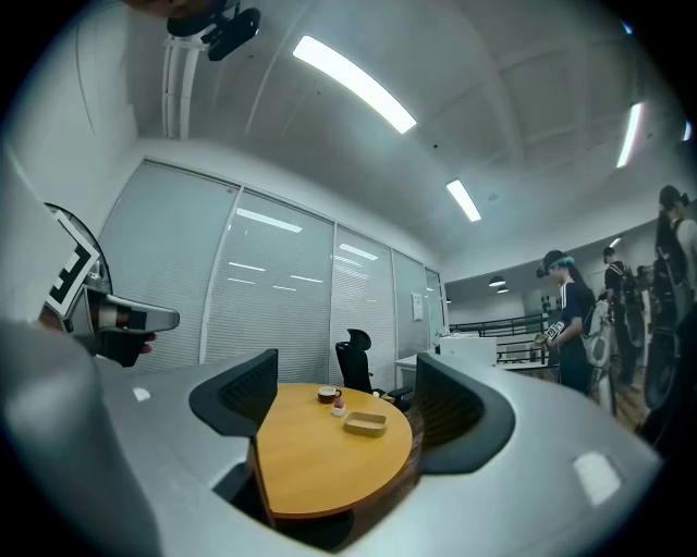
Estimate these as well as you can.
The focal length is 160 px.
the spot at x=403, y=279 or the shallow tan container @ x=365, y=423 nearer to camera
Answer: Between the spot at x=403, y=279 and the shallow tan container @ x=365, y=423, the lens is nearest to the shallow tan container @ x=365, y=423.
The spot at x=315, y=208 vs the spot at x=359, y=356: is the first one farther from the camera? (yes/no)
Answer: yes
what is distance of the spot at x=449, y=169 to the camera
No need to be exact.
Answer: The distance from the camera to the spot at x=449, y=169 comes out to 215 cm.
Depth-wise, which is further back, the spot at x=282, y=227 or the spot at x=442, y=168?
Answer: Looking at the spot at x=282, y=227 and the spot at x=442, y=168, the one further back is the spot at x=442, y=168.
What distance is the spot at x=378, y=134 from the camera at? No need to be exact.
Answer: The spot at x=378, y=134 has a depth from the camera of 175 cm.
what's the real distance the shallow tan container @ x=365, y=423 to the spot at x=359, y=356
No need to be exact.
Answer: distance from the shallow tan container @ x=365, y=423 to the spot at x=359, y=356 is roughly 57 cm
